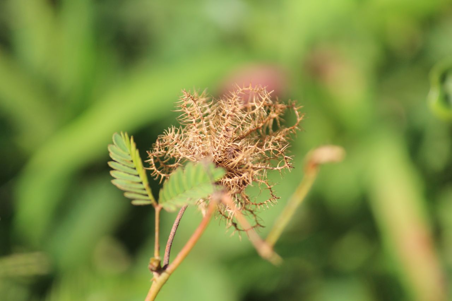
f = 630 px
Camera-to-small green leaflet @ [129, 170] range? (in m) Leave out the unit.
0.11
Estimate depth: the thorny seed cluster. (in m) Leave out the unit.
0.11
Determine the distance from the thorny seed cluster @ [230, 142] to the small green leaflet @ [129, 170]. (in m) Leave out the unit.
0.02
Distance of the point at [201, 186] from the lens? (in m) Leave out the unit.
0.10
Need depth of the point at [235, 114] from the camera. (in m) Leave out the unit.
0.12
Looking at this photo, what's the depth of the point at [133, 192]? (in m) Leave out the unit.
0.11
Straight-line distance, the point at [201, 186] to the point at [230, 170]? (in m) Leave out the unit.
0.01
